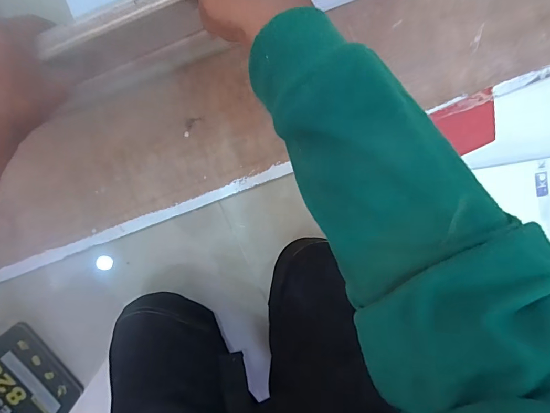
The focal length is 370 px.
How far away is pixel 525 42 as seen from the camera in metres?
0.545

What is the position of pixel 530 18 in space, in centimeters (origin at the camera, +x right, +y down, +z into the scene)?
(37.3, -27.6, 54.0)

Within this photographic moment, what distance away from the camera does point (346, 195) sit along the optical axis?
208mm

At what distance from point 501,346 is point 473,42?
1.763ft

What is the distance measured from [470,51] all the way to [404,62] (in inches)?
3.81

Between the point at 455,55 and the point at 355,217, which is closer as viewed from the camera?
the point at 355,217

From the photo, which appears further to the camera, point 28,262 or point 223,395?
point 28,262

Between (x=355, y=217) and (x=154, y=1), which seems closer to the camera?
(x=355, y=217)

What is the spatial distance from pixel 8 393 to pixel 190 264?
0.305m

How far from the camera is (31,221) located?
57.6 centimetres

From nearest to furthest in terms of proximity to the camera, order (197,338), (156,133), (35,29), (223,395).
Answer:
(35,29)
(223,395)
(197,338)
(156,133)

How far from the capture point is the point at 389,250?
7.46 inches

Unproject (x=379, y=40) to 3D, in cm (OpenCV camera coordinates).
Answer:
(15.4, -24.7, 54.1)

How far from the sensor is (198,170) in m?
0.577

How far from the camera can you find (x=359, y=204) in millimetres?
202

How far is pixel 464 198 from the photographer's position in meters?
0.184

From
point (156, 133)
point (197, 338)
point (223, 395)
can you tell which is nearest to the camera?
point (223, 395)

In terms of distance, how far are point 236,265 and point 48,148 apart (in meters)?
0.339

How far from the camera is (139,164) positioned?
0.567 m

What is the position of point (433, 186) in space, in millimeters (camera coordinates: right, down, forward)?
(79, -11, 187)

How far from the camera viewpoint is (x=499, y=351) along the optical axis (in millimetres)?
146

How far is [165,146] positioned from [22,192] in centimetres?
22.9

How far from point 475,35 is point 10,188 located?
73.4cm
